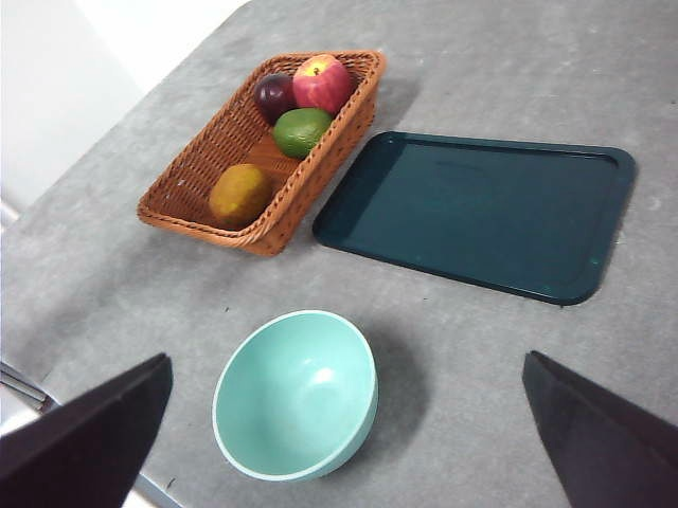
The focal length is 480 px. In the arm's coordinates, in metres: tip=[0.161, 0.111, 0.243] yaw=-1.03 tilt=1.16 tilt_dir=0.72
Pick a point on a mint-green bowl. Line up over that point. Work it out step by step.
Mint-green bowl: at (298, 395)
Where the gripper would land: below the picture
Offset right in the picture ~ -0.127 m
Offset up in the picture ~ 0.113 m
Picture right, in the arm's axes = (cos(yaw), sin(yaw)) = (cos(-1.03), sin(-1.03)) = (0.515, -0.857)
Picture up, in the arm's axes = (-sin(yaw), cos(yaw)) = (0.857, 0.515)
Move = offset right * picture right + offset up * picture up = -0.127 * (0.515, -0.857) + 0.113 * (0.857, 0.515) = (0.031, 0.167) m
Goal = tip + move = (0.161, 0.111) + (0.031, 0.167) = (0.192, 0.278) m
Distance to move = sqrt(0.031**2 + 0.167**2) = 0.170 m
Lined up before the move (within 0.02 m)? 0.170 >= 0.02, so no
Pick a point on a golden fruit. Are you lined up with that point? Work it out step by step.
Golden fruit: at (241, 193)
Where the gripper would land: below the picture
Offset right in the picture ~ -0.181 m
Offset up in the picture ~ 0.321 m
Picture right, in the arm's axes = (cos(yaw), sin(yaw)) = (cos(-1.03), sin(-1.03)) = (0.515, -0.857)
Picture up, in the arm's axes = (-sin(yaw), cos(yaw)) = (0.857, 0.515)
Move = offset right * picture right + offset up * picture up = -0.181 * (0.515, -0.857) + 0.321 * (0.857, 0.515) = (0.182, 0.320) m
Goal = tip + move = (0.161, 0.111) + (0.182, 0.320) = (0.343, 0.431) m
Distance to move = sqrt(0.182**2 + 0.320**2) = 0.368 m
Lined up (within 0.02 m)? 0.368 >= 0.02, so no
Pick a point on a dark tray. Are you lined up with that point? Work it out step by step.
Dark tray: at (477, 212)
Where the gripper would land: below the picture
Offset right in the picture ~ 0.041 m
Offset up in the picture ~ 0.259 m
Picture right, in the arm's axes = (cos(yaw), sin(yaw)) = (cos(-1.03), sin(-1.03)) = (0.515, -0.857)
Picture up, in the arm's axes = (-sin(yaw), cos(yaw)) = (0.857, 0.515)
Move = offset right * picture right + offset up * picture up = 0.041 * (0.515, -0.857) + 0.259 * (0.857, 0.515) = (0.243, 0.098) m
Goal = tip + move = (0.161, 0.111) + (0.243, 0.098) = (0.404, 0.209) m
Distance to move = sqrt(0.243**2 + 0.098**2) = 0.262 m
Lined up (within 0.02 m)? 0.262 >= 0.02, so no
